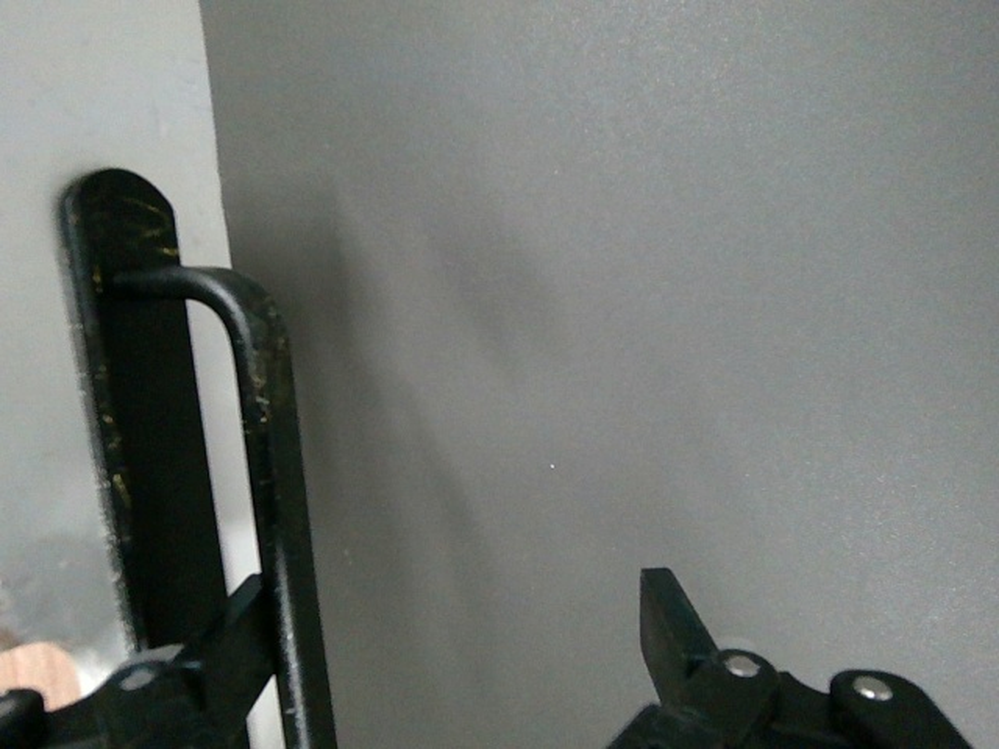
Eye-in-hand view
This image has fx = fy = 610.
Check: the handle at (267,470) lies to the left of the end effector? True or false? true
